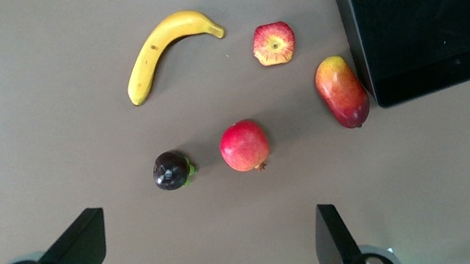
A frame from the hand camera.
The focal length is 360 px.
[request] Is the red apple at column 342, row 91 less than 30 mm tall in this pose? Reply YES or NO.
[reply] NO
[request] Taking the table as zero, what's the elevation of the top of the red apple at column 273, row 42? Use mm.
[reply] Roughly 59 mm
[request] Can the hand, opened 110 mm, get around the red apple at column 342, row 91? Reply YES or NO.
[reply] YES
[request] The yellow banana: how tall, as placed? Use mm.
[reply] Roughly 43 mm
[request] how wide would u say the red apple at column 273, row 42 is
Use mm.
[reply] Roughly 58 mm
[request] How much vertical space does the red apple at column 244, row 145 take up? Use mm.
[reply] Roughly 66 mm
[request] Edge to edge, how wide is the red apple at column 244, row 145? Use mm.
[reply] Roughly 75 mm
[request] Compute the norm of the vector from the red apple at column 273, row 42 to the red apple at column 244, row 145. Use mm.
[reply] Roughly 162 mm
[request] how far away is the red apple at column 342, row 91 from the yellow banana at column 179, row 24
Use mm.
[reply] Roughly 268 mm
